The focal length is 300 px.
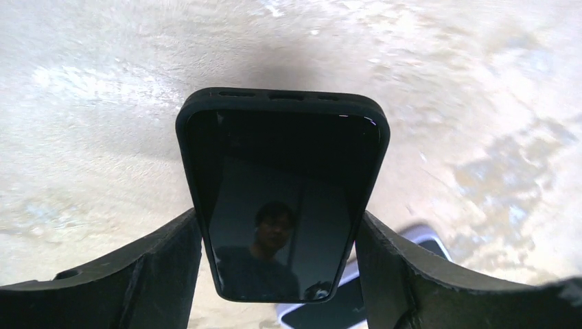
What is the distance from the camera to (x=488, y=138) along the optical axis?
195 millimetres

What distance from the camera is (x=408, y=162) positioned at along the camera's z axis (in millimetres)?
196

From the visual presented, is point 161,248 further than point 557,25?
No

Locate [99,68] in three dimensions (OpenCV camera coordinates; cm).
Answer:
(-9.2, -4.6, 13.7)

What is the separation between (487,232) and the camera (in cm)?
25.1

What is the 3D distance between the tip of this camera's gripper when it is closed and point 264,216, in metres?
0.024

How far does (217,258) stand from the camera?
144mm

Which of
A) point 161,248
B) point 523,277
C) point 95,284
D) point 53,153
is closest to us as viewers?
point 95,284

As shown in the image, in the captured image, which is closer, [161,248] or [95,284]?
[95,284]

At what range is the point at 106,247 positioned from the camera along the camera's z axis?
0.638 feet

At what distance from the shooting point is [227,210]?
12.2 centimetres

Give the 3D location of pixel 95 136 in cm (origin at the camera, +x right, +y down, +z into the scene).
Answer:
(-10.5, -1.6, 15.3)

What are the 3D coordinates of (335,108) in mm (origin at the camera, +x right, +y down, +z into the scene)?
(13, -19, 95)

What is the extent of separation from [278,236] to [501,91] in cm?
16.0

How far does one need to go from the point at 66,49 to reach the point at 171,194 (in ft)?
0.293

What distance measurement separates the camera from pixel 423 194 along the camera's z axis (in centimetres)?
21.4

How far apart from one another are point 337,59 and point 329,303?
19.9 cm

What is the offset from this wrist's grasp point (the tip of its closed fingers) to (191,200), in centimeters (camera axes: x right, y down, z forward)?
(-5.8, -0.3, 3.6)

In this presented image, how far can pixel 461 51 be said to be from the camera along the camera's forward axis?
0.160 meters

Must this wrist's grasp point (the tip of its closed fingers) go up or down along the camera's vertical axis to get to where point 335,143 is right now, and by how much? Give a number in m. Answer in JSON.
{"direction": "up", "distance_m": 0.032}

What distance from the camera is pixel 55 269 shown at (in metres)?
0.198

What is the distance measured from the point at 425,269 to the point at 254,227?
0.075 meters

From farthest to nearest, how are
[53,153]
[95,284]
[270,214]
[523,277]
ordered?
1. [523,277]
2. [53,153]
3. [270,214]
4. [95,284]

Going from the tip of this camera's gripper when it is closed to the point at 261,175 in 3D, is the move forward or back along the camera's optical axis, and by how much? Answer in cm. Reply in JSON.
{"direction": "back", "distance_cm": 3.7}

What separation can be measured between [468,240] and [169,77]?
0.260 metres

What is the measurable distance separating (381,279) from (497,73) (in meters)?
0.147

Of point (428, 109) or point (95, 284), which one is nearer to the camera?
point (95, 284)
